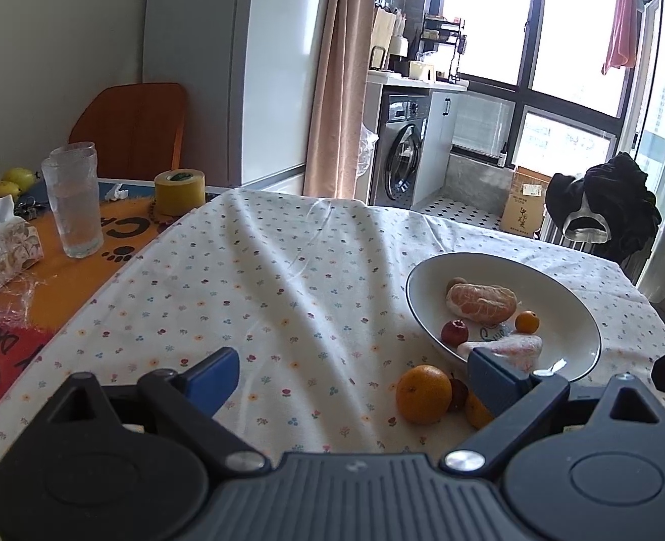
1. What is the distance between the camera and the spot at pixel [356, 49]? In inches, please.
45.9 inches
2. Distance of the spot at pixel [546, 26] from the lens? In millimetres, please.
1946 millimetres
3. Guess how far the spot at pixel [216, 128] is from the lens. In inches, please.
39.7 inches
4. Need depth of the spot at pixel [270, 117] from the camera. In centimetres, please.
105.6 centimetres
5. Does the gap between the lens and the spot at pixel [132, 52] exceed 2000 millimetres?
no
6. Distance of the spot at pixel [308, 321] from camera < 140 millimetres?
no
